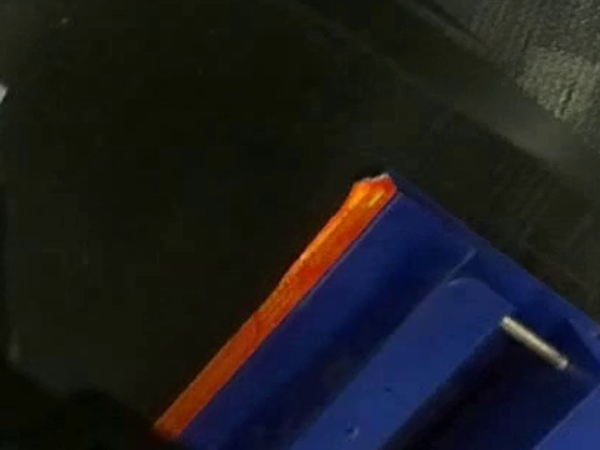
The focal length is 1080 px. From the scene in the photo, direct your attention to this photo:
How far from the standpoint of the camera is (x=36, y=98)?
1.382ft

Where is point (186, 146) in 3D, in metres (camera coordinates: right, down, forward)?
(-0.046, -0.032, 0.435)

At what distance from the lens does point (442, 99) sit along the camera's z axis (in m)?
0.44

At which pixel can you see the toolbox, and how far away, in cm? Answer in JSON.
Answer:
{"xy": [372, 359], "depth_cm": 39.8}

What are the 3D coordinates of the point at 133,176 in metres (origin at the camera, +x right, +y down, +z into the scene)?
(-0.069, -0.020, 0.438)

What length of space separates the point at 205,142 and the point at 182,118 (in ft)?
0.04

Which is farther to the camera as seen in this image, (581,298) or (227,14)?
(581,298)

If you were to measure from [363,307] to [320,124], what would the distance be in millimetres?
75

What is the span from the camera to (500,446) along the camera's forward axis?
1.414ft

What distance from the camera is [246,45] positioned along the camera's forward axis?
42.1 centimetres

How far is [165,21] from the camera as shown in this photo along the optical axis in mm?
414

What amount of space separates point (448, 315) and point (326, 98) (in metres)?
0.10

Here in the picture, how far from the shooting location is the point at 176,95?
42.6cm

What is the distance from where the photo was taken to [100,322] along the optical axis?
462 millimetres

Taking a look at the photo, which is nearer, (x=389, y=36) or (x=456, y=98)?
(x=456, y=98)

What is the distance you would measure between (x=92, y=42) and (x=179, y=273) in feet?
0.35

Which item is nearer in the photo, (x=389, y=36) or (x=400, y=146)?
(x=400, y=146)

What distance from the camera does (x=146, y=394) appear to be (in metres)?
0.48
